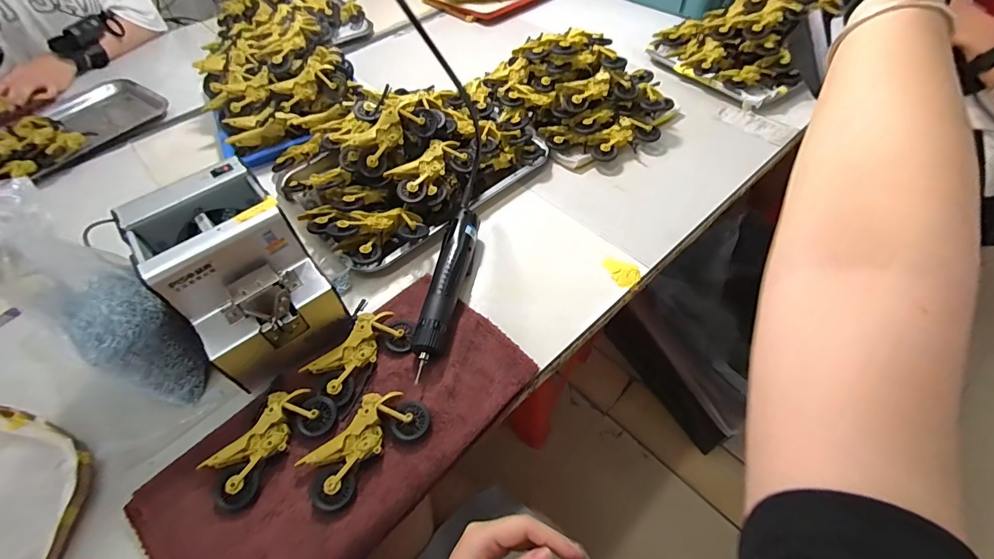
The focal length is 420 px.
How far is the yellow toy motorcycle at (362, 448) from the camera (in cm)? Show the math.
Edge pixels: (312, 503), (421, 403)
Actual span across the line of sight ≈ 13.8 cm
Apparent span = √((421 - 312)² + (503 - 403)²) = 148 px
Distance = focal length · actual span / apparent span = 420 · 13.8 / 148 = 39.2 cm
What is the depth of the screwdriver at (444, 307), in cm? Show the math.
Edge pixels: (470, 210), (415, 382)
Actual span across the line of sight ≈ 20.9 cm
Apparent span = √((470 - 415)² + (382 - 210)²) = 181 px
Distance = focal length · actual span / apparent span = 420 · 20.9 / 181 = 48.5 cm
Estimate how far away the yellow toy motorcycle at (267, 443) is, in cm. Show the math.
Edge pixels: (216, 505), (331, 398)
Actual span across the line of sight ≈ 14.8 cm
Apparent span = √((331 - 216)² + (505 - 398)²) = 157 px
Distance = focal length · actual span / apparent span = 420 · 14.8 / 157 = 39.6 cm
